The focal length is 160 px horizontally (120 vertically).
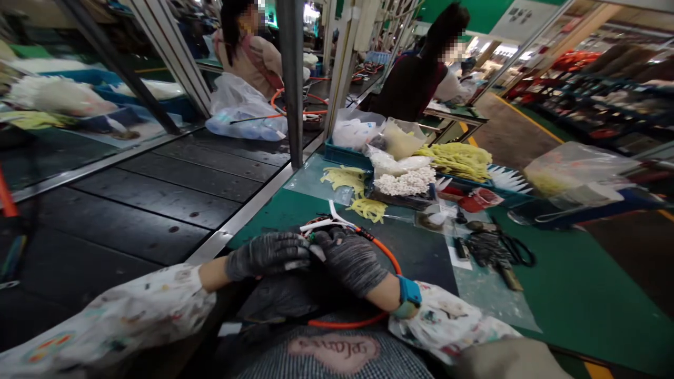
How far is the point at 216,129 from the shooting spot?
61.2 cm

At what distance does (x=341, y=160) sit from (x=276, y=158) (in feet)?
0.757

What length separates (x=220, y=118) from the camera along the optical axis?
0.612m

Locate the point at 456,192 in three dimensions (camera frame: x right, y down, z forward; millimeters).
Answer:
(413, 9, 557)

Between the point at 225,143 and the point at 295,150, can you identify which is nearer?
the point at 295,150

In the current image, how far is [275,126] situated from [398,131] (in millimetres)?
431

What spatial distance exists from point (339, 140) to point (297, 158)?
0.161 meters

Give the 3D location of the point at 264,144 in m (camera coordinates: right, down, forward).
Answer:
(-0.273, -0.235, 0.641)

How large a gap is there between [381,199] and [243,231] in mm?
384

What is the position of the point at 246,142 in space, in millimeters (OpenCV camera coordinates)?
(-338, -242, 632)

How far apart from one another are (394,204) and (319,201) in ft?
0.750

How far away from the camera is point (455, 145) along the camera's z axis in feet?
1.808

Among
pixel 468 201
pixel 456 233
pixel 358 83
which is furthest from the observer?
pixel 358 83

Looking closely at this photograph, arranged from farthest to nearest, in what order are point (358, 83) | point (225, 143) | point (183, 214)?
point (358, 83) > point (225, 143) > point (183, 214)

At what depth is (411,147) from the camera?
466 millimetres

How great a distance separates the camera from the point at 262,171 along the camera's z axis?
531mm

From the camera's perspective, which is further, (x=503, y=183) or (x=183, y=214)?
(x=503, y=183)

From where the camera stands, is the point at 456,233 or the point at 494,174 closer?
the point at 456,233

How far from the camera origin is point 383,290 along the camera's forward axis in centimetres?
22.7

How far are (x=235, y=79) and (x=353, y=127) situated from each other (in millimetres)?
531

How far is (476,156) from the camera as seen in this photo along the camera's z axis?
54.7cm

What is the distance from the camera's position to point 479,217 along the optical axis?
53.8 cm

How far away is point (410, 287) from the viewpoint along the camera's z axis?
0.234m
